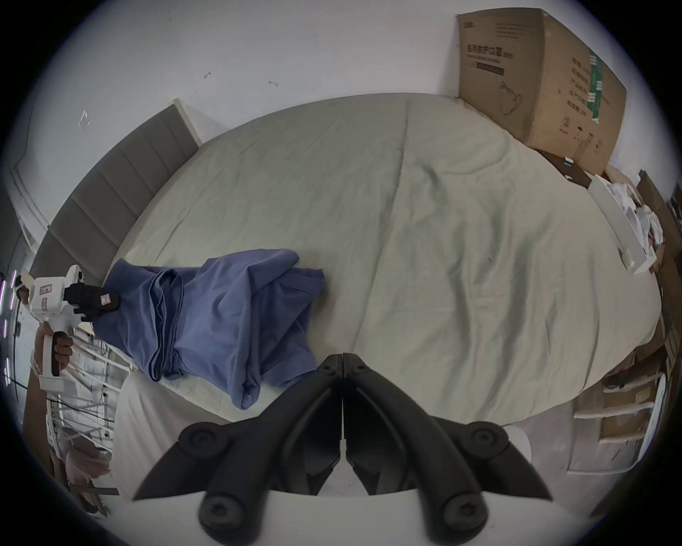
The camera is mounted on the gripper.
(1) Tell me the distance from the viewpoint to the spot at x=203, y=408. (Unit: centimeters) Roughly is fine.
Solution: Looks like 16 centimeters.
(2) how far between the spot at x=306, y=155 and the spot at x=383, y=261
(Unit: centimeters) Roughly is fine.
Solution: Looks like 32 centimeters.
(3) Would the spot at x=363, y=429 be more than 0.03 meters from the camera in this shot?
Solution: yep
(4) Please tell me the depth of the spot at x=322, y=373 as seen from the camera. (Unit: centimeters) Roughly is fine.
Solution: It's roughly 8 centimeters from the lens.
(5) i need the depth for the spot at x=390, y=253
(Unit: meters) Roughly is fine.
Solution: About 0.22 meters.
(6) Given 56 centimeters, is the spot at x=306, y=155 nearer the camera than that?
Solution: yep
